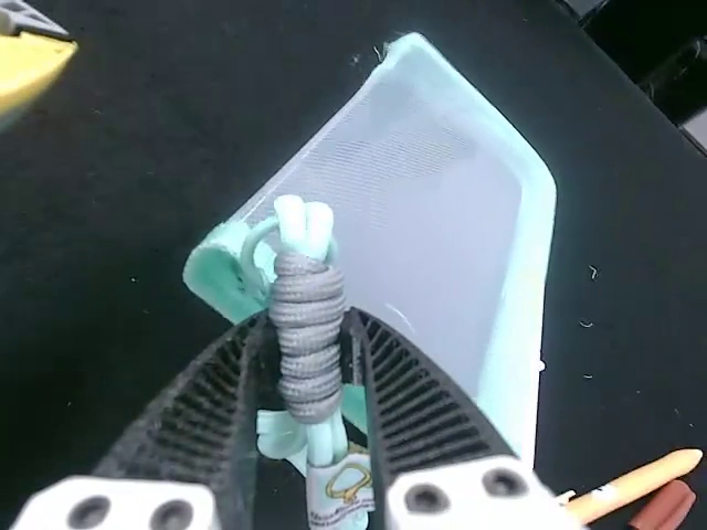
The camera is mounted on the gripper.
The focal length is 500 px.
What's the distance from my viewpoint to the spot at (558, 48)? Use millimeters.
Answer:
365 millimeters
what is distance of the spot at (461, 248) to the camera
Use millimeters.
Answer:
271 millimeters
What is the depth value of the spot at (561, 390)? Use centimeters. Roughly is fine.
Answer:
26 centimeters
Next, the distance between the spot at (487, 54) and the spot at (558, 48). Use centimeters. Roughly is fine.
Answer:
7 centimeters
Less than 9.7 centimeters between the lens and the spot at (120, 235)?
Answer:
no
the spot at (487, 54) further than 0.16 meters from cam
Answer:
yes
